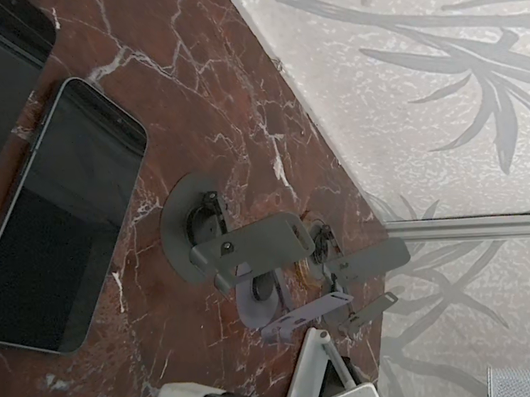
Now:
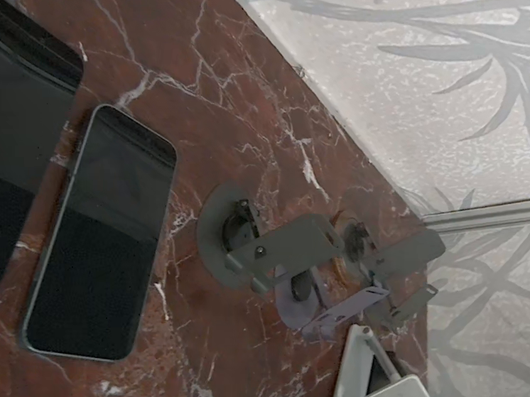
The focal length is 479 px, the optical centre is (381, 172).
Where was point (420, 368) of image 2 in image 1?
[372, 376]
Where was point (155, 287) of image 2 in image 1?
[113, 277]
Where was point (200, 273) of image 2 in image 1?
[161, 265]
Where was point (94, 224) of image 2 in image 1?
[49, 206]
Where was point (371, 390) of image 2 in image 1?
[324, 396]
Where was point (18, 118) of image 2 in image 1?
out of view
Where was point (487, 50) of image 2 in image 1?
[467, 65]
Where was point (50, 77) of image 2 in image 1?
[13, 46]
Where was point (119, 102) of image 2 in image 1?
[91, 77]
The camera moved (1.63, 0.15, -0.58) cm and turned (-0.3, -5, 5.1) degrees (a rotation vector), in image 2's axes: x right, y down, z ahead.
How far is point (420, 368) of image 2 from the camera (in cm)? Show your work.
In image 1: (372, 376)
Lens distortion: small, but non-square pixels can throw off triangulation
Estimated depth ~ 81.1 cm
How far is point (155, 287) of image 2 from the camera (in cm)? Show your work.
In image 1: (113, 277)
Lens distortion: small, but non-square pixels can throw off triangulation
Estimated depth ~ 34.8 cm
